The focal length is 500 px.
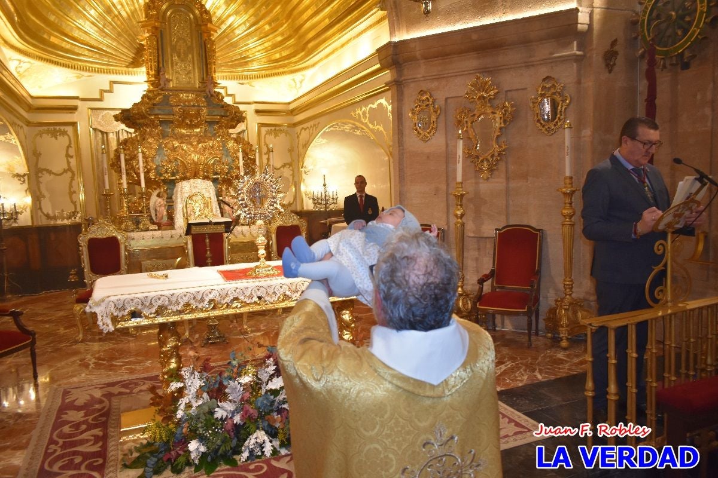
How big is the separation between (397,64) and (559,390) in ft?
14.2

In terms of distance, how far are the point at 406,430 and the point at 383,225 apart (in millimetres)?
856

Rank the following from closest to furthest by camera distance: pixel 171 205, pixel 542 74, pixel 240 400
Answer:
pixel 240 400 → pixel 542 74 → pixel 171 205

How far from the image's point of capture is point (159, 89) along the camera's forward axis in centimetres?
989

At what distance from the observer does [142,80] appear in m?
12.1

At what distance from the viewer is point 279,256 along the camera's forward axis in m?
6.70

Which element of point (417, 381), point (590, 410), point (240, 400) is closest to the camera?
point (417, 381)

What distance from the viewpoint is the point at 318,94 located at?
11.0m

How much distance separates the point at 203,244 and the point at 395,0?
387 cm

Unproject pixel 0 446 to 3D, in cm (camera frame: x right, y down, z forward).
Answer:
(-247, 143, 347)

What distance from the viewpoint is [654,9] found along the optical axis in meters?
4.70

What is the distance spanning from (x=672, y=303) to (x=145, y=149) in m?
9.24

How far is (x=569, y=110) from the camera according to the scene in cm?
545

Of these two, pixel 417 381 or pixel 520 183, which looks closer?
pixel 417 381

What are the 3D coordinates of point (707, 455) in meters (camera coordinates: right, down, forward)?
(1.71, 1.07, 2.47)

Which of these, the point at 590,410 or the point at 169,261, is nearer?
the point at 590,410

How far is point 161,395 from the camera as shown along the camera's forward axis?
362 cm

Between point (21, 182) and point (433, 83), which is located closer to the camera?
point (433, 83)

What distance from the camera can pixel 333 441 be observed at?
1387 mm

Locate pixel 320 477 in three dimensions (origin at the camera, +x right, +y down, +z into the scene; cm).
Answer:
(-11, 68, 144)

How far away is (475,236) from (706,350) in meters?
3.31

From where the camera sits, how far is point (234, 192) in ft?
13.5

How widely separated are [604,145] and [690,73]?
1.00m
